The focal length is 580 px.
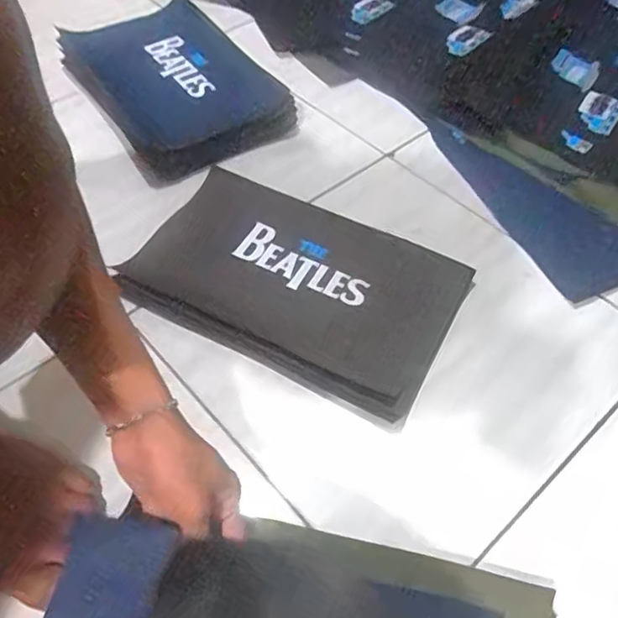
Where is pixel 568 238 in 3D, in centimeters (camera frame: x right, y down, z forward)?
(34.6, -9.3, 77.6)

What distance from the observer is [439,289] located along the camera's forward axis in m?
0.611

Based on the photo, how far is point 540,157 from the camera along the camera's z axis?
76.0cm

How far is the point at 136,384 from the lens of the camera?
1.326ft

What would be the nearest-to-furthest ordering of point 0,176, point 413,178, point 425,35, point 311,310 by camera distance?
point 0,176 < point 311,310 < point 413,178 < point 425,35

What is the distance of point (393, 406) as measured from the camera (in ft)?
1.733

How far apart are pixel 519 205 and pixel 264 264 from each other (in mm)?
404

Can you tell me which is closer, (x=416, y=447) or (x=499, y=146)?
(x=416, y=447)

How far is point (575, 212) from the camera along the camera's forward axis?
0.745 m

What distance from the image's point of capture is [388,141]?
31.68 inches

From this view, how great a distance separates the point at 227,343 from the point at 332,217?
205mm

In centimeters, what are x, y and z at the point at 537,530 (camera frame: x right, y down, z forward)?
(19.3, 18.7, 49.3)

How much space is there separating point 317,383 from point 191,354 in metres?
0.130

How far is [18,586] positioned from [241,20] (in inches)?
37.48

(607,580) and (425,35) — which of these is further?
(425,35)

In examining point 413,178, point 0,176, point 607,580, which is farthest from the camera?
point 413,178

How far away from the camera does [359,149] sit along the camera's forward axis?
2.719 ft

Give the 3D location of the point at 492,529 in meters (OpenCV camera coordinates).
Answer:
(0.154, 0.185, 0.490)

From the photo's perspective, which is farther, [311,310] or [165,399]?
[311,310]

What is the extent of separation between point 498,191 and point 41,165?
0.670 m

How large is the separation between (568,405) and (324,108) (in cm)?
53.6

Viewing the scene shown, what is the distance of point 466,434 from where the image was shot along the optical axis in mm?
544

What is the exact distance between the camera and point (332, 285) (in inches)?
24.92
